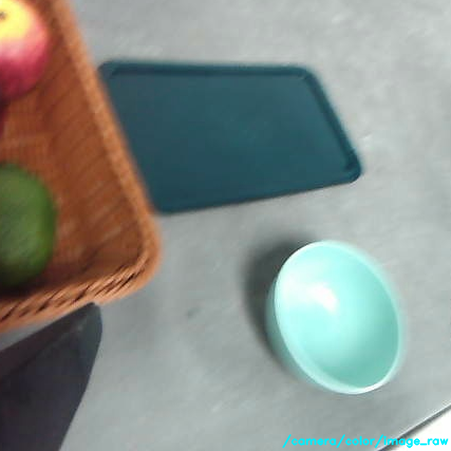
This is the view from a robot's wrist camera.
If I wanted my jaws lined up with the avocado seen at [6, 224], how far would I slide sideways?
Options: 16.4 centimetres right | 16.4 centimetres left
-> 16.4 centimetres left
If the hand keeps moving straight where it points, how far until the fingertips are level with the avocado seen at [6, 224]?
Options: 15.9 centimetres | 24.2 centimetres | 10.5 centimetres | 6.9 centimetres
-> 15.9 centimetres
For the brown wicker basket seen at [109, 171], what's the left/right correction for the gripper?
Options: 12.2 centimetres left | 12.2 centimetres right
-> 12.2 centimetres left
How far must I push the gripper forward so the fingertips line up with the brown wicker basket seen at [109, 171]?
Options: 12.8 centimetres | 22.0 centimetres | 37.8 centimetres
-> 22.0 centimetres
